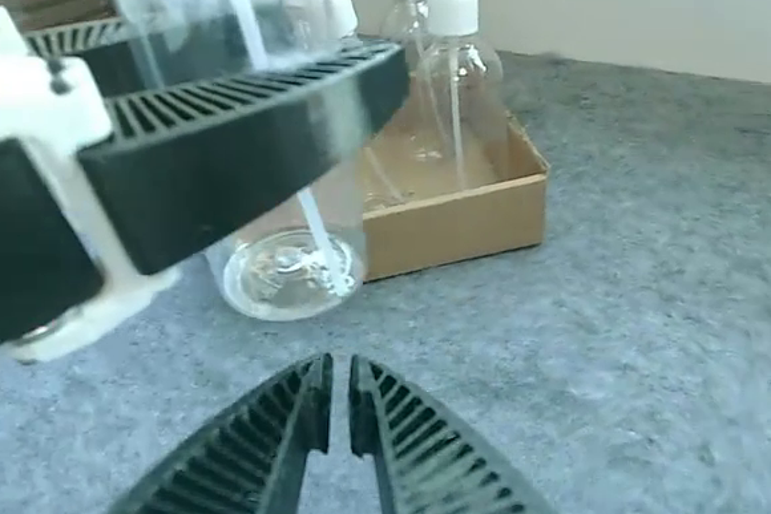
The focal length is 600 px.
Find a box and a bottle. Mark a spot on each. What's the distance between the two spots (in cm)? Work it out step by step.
Box: at (497, 217), depth ≈ 28.7 cm
Bottle: at (461, 68), depth ≈ 27.2 cm
Offset across the image ≈ 6.9 cm
Depth offset = 28.7 - 27.2 = 1.5 cm
Distance = √(offset across the image² + depth offset²) = √(6.9² + 1.5²) = 7.1 cm
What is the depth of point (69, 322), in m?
0.099
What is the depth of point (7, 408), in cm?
27.5
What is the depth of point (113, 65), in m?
0.135
